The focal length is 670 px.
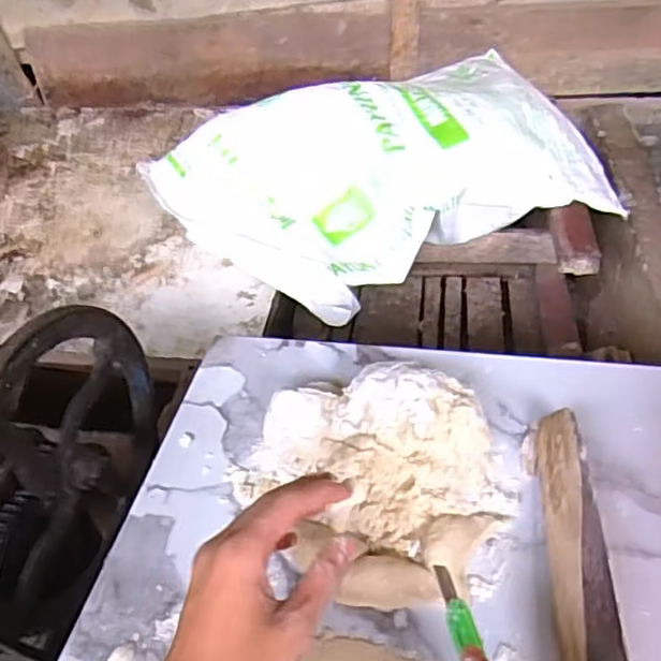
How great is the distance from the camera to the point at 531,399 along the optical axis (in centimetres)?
54.8

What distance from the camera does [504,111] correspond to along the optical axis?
3.298 ft

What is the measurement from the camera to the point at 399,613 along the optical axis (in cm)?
43.0

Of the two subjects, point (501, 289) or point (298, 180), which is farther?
point (501, 289)

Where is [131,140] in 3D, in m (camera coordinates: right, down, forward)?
(-0.419, -0.401, 1.414)

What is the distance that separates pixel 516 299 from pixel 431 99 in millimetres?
400

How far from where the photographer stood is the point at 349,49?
4.741 feet

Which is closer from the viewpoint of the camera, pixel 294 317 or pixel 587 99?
pixel 294 317

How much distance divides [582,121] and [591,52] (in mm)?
187

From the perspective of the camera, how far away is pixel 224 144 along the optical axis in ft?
3.44

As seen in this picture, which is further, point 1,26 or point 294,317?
point 1,26

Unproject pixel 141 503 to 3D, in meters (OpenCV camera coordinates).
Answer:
(-0.143, 0.131, 0.509)

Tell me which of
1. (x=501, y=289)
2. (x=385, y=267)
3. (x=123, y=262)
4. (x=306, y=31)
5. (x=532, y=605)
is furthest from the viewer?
(x=306, y=31)

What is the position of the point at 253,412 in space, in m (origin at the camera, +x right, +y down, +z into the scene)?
(-0.065, 0.069, 0.567)

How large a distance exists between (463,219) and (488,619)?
0.70 m

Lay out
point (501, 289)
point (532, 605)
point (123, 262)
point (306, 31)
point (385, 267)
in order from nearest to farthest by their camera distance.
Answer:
point (532, 605), point (385, 267), point (123, 262), point (501, 289), point (306, 31)

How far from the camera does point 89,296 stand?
3.414 ft

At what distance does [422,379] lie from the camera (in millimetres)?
507

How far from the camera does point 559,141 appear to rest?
1.07m

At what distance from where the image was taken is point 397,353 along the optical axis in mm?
610

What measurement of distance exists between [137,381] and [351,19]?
1.07m

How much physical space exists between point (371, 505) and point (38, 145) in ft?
4.17

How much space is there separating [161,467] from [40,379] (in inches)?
14.25
